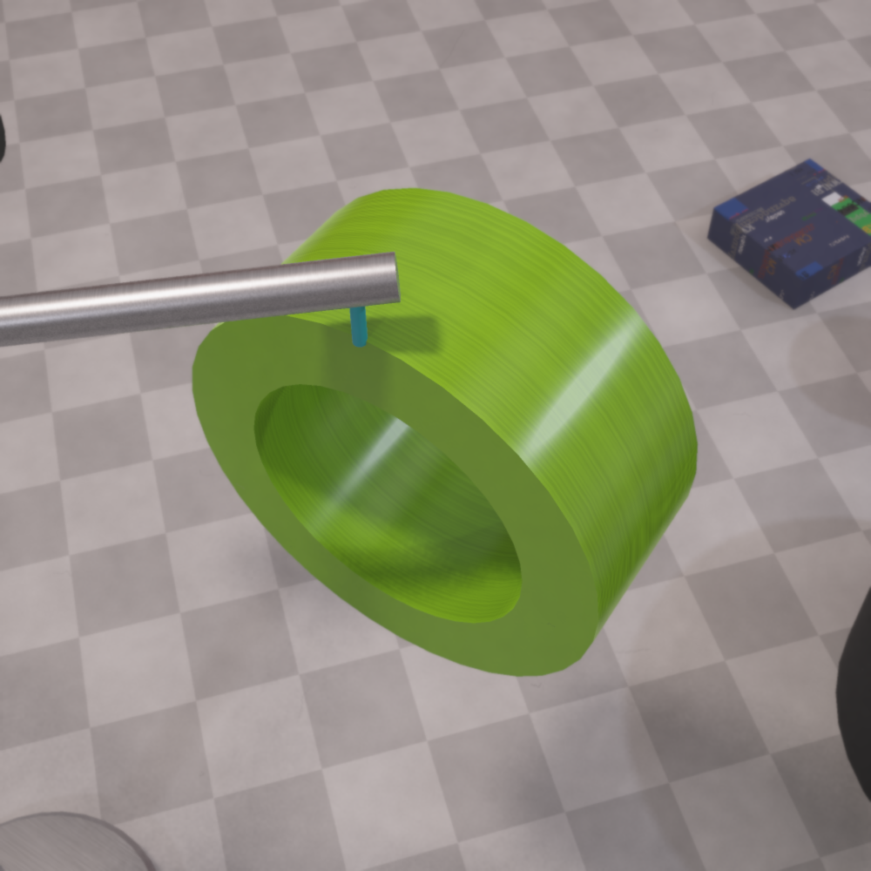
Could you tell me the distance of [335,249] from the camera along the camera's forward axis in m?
0.273

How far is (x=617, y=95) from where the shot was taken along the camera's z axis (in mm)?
903

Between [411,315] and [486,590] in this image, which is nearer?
[411,315]

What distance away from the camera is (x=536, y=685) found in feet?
1.996

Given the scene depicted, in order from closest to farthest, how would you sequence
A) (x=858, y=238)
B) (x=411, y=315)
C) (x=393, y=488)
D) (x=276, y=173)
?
(x=411, y=315) < (x=393, y=488) < (x=858, y=238) < (x=276, y=173)

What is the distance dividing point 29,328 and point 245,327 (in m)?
0.051

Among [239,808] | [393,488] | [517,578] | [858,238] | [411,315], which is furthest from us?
[858,238]

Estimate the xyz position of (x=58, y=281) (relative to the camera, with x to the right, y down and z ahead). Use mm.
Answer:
(-238, -97, 786)

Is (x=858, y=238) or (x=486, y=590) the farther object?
(x=858, y=238)

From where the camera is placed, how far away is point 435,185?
2.763 ft

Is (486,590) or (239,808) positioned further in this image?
(239,808)

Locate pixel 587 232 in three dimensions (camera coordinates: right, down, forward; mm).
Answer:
(99, -132, 812)

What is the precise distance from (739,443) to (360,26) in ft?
1.544

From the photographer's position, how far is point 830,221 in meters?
0.776

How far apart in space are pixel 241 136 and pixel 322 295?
68.1 centimetres

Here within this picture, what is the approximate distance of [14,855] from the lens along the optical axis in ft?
1.783

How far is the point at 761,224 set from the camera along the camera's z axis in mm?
775

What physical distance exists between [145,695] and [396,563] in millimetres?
323

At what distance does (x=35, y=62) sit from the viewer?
3.059ft

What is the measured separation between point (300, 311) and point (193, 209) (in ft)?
2.042

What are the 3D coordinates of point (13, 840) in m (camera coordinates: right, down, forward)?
(-0.186, 0.179, 0.548)

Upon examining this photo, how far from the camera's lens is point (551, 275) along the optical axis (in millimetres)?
263

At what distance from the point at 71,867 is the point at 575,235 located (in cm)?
48.6
